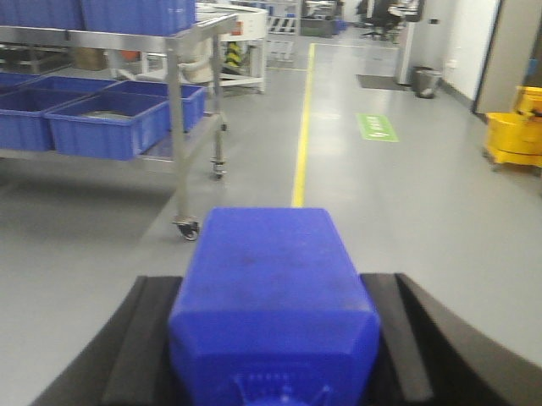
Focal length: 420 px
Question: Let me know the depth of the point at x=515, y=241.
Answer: 2002 mm.

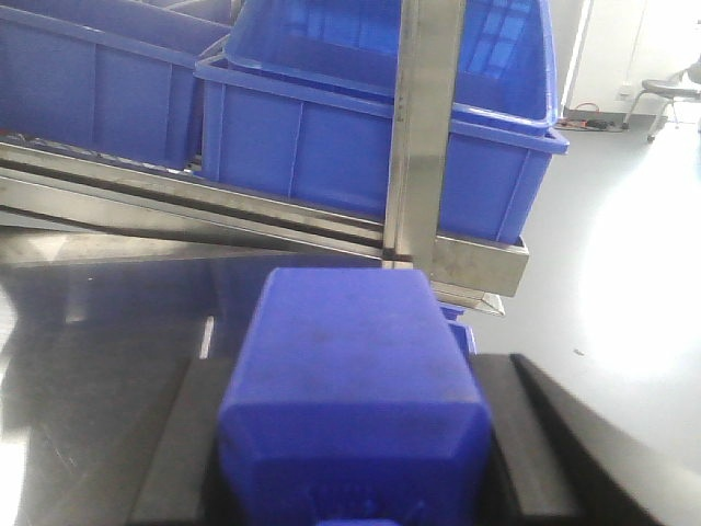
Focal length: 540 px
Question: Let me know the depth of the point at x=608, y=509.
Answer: 67 mm.

